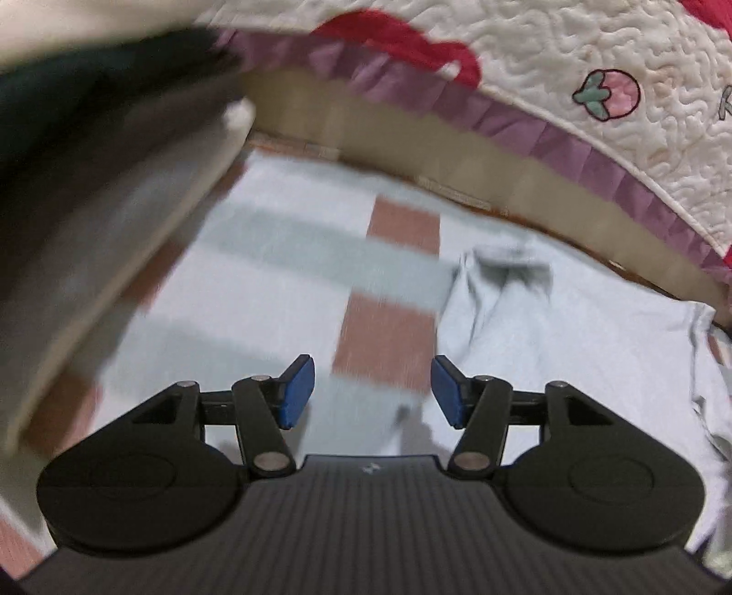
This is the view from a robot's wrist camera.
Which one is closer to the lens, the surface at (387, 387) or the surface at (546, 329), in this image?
The surface at (387, 387)

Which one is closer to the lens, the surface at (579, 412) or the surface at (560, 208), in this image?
The surface at (579, 412)

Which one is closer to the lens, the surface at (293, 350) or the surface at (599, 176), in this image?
The surface at (293, 350)

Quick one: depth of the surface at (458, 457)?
About 2.5 inches

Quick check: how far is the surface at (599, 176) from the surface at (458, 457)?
About 14.9 inches

